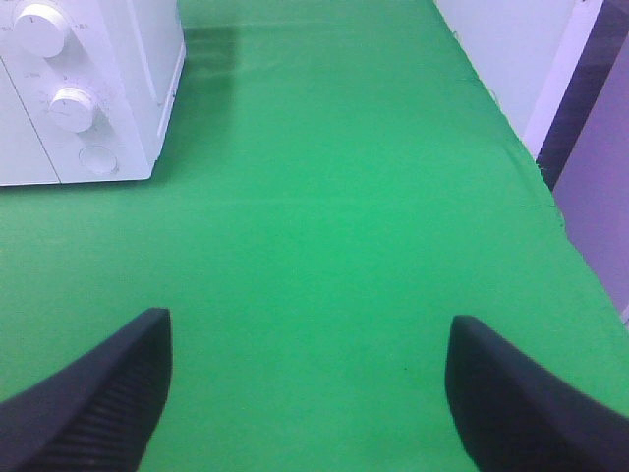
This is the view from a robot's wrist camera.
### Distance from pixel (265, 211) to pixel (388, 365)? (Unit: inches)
7.9 in

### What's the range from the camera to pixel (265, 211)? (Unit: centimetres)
50.3 cm

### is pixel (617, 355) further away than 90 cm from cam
nope

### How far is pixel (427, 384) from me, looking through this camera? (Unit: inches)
14.6 in

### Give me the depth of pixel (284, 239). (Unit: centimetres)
47.6 cm

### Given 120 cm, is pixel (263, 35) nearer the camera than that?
yep

